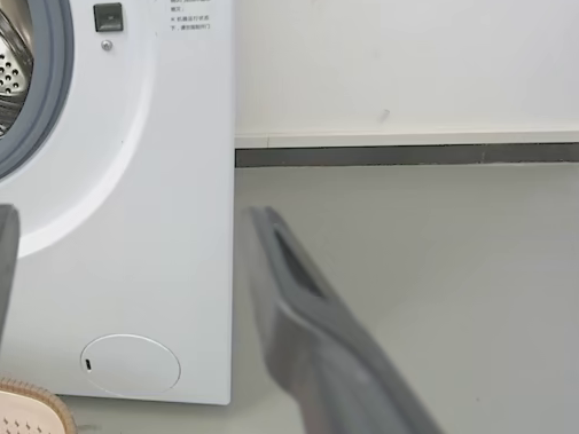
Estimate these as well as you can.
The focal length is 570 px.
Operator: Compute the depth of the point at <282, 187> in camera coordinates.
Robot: The depth of the point at <282, 187> is 113.1cm.
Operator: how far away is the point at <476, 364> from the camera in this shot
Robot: The camera is separated from the point at <476, 364> by 81.6cm.
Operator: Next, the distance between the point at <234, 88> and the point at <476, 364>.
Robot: Going straight from the point at <234, 88> to the point at <476, 364> covers 53.7cm.
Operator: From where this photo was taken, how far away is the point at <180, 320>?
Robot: The distance from the camera to the point at <180, 320> is 59.1cm.
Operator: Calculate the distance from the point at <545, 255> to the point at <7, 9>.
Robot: Taking depth into account, the point at <545, 255> and the point at <7, 9> are 89.4cm apart.
